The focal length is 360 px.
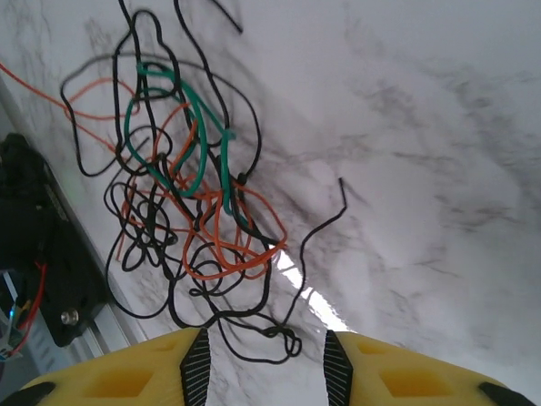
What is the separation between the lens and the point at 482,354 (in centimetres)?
14.9

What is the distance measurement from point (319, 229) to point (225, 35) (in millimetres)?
135

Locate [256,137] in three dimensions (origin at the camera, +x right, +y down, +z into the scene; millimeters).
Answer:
(-8, -38, 209)

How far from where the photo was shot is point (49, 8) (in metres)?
0.33

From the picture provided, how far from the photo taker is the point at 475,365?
0.483ft

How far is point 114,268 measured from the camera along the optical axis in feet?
0.87

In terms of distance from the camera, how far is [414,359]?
0.237 feet

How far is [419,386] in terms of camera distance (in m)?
0.07

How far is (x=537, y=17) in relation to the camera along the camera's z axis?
14.7 centimetres

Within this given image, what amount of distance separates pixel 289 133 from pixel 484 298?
12.2 centimetres

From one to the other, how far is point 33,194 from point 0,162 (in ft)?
0.22

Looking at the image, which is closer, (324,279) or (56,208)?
(324,279)

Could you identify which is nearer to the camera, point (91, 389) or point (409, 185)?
point (91, 389)

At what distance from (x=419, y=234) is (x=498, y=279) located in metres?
0.04

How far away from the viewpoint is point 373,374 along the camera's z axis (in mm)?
67

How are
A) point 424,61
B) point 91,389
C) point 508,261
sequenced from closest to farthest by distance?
1. point 91,389
2. point 508,261
3. point 424,61

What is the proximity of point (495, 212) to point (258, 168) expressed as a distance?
4.65 inches

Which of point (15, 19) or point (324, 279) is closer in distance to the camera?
point (324, 279)

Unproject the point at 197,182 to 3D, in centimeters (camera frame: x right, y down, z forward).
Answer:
(-4.3, -1.2, 21.0)

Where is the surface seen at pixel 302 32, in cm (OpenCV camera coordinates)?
(1.7, -9.4, 19.8)

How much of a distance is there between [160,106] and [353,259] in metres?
0.17

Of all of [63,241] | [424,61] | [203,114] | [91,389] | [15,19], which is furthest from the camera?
[15,19]

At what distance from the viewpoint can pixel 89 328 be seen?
0.909 feet
